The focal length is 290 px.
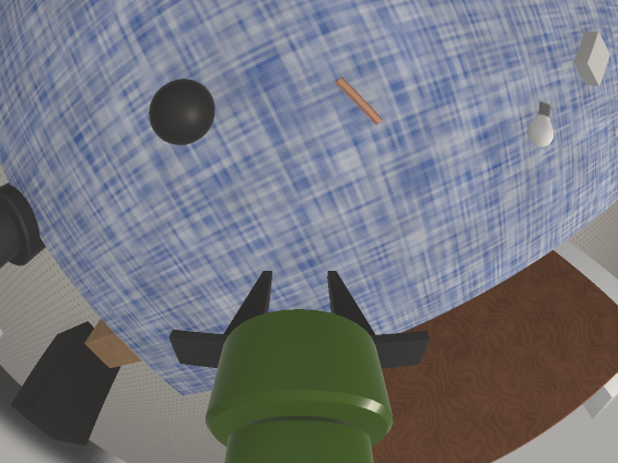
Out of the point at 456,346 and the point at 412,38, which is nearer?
the point at 412,38

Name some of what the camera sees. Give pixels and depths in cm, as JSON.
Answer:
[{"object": "bulb", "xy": [541, 127], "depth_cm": 17.2}, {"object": "block", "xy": [580, 66], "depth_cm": 15.6}, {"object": "ball", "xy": [182, 111], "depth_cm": 13.8}]

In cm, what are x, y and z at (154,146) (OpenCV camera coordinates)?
(-11.3, -6.2, 18.3)

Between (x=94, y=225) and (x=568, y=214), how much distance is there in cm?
49.4

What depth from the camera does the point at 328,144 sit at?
0.193 meters

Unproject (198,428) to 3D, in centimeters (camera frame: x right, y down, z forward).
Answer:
(-95.1, 174.1, 196.5)

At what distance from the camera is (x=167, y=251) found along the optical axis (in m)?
0.221

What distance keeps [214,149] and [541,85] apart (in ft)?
0.947

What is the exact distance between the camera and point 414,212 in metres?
0.221

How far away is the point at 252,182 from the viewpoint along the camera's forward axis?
0.661 ft

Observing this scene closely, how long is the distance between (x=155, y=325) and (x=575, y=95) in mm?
500

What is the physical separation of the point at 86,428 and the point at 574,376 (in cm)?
201.4

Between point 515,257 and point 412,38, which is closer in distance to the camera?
point 412,38

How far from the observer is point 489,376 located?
1.518 ft

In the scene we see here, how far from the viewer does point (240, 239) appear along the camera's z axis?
0.725 ft

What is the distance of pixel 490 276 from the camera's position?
26.1 centimetres

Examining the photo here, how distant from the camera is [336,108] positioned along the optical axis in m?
0.182

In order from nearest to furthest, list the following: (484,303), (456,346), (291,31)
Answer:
(291,31) → (456,346) → (484,303)
